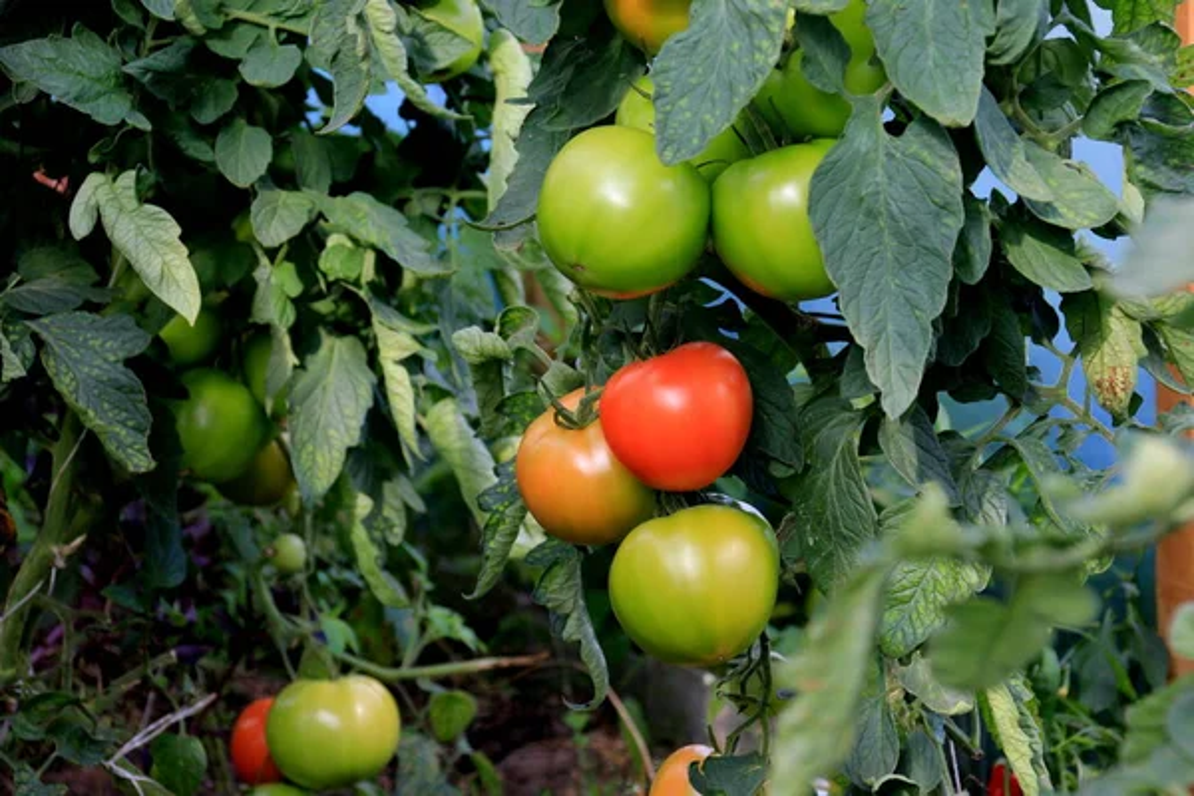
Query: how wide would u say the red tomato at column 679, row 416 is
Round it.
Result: 7 cm
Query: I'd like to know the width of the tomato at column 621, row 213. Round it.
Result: 8 cm
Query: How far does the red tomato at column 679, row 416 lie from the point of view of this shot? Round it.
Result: 91 cm
